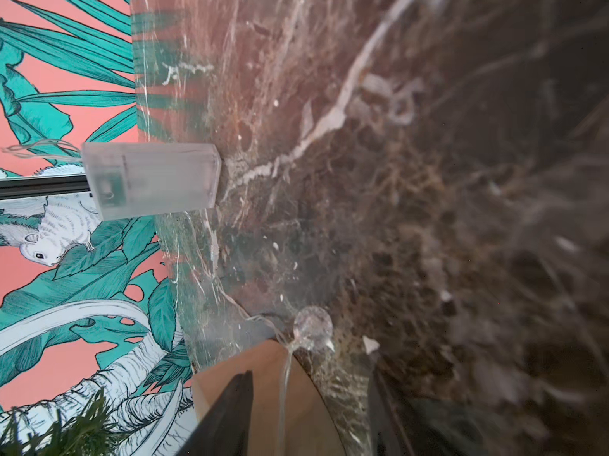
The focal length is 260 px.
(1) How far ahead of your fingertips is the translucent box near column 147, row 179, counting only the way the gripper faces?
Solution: 10.3 centimetres
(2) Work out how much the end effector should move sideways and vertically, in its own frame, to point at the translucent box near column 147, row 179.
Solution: 10.9 centimetres left; 3.9 centimetres up
